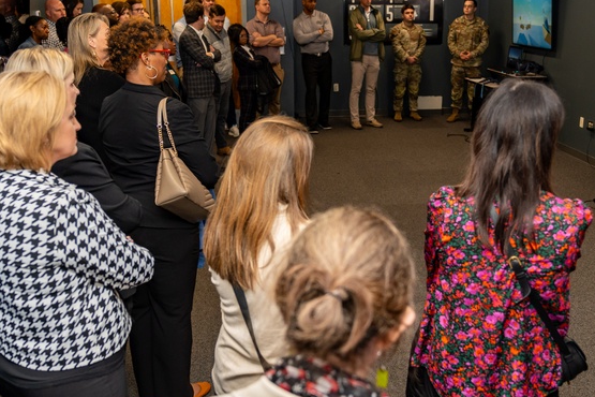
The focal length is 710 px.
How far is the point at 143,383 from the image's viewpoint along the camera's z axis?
2948 mm

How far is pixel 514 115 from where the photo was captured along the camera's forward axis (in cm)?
157

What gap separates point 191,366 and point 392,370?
3.05 feet

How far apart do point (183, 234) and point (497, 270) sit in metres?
1.45

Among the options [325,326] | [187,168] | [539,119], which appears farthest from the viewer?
[187,168]

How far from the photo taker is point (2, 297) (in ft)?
5.49

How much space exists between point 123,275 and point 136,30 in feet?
3.84

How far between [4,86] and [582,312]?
314cm

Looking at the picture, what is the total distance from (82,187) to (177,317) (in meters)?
0.84

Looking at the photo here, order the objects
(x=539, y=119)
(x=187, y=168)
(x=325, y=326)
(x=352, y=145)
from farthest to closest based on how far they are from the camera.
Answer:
(x=352, y=145) > (x=187, y=168) > (x=539, y=119) > (x=325, y=326)

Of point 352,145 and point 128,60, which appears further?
point 352,145

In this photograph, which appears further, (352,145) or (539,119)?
(352,145)

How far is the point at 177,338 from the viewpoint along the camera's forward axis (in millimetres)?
2848

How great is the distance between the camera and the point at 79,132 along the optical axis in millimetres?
3126

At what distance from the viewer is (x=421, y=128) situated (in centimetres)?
883

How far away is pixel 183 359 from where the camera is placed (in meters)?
2.91

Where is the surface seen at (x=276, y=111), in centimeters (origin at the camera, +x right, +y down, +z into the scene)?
(-25, -108, 887)

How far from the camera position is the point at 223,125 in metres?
7.73

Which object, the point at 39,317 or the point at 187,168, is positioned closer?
the point at 39,317

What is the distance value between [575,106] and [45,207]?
6800 mm

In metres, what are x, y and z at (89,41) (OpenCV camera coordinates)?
(-0.96, -0.73, 3.46)

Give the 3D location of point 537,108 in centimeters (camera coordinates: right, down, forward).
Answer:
(54, -20, 157)

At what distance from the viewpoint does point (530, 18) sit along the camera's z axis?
807cm
